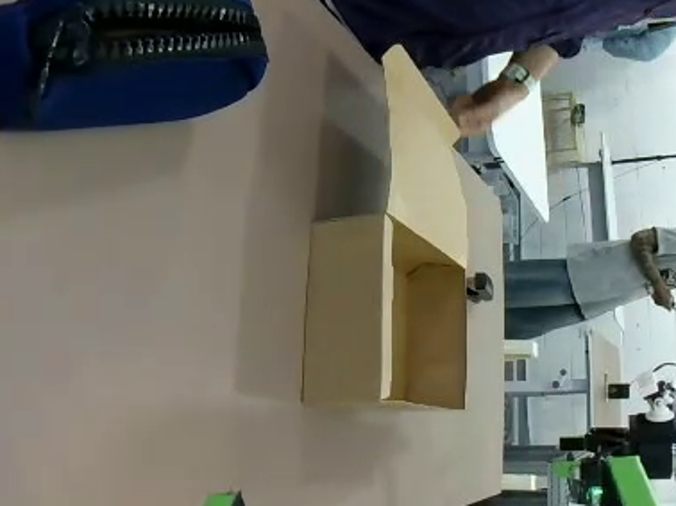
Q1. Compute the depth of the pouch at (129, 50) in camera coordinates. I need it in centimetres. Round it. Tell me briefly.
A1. From the lens, the pouch at (129, 50) is about 34 cm away.

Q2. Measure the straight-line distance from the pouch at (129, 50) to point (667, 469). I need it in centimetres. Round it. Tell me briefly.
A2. Straight-line distance, the pouch at (129, 50) to point (667, 469): 80 cm.

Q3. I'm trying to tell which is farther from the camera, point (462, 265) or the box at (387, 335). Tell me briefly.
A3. Between point (462, 265) and the box at (387, 335), the more distant from the lens is point (462, 265).

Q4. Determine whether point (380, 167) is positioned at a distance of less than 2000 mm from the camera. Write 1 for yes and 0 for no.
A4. 1

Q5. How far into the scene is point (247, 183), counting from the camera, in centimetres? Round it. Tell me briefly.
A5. The camera sees point (247, 183) at a depth of 57 cm.

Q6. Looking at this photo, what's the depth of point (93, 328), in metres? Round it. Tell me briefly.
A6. In camera coordinates, point (93, 328) has a depth of 0.41 m.

